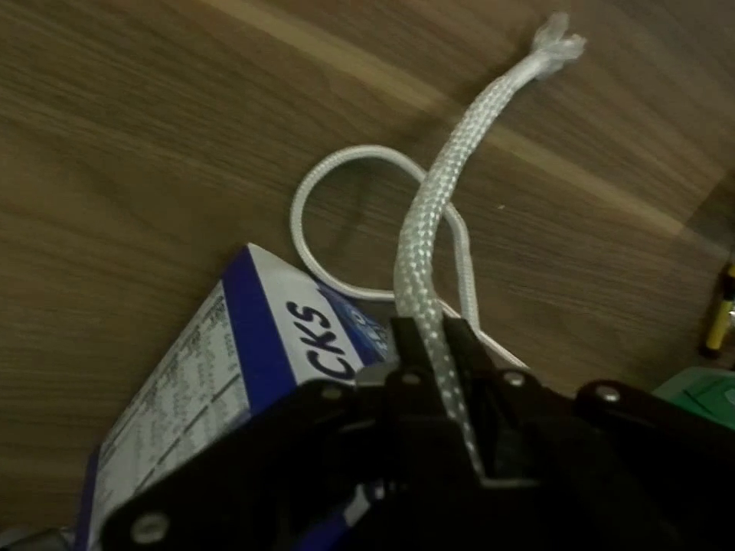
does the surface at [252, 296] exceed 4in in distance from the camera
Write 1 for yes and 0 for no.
1
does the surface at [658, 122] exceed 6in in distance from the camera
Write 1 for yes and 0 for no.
1
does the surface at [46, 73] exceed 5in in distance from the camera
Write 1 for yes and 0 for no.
1
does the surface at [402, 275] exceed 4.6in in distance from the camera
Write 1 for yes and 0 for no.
1
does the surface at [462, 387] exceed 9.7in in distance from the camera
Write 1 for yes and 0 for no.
0
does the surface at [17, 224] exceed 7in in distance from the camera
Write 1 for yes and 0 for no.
1
